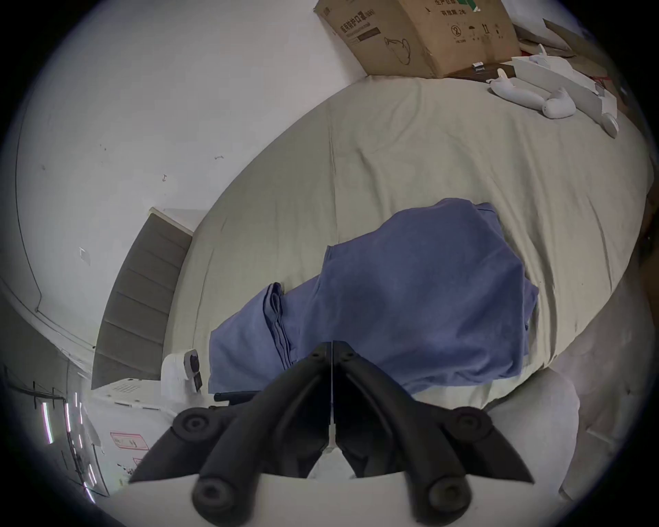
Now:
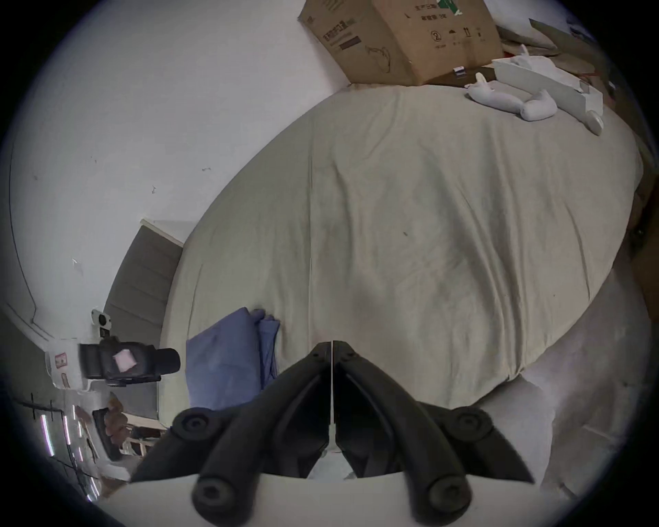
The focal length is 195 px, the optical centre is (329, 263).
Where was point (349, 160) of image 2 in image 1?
[374, 145]
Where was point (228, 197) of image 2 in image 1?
[241, 185]
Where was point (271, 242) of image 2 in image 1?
[291, 226]
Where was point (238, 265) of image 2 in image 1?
[253, 251]
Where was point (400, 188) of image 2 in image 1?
[431, 173]
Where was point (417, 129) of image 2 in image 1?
[443, 118]
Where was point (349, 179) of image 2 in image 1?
[375, 164]
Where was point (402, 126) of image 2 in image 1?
[427, 115]
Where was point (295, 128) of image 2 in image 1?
[311, 117]
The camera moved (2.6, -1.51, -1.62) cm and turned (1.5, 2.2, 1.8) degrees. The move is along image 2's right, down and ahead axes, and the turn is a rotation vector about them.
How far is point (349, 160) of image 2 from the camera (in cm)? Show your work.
In image 1: (374, 145)
Lens distortion: too large to triangulate
Depth by eye ≈ 34.0 cm
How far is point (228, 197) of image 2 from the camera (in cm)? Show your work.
In image 1: (241, 185)
Lens distortion: too large to triangulate
Depth by eye ≈ 78.8 cm
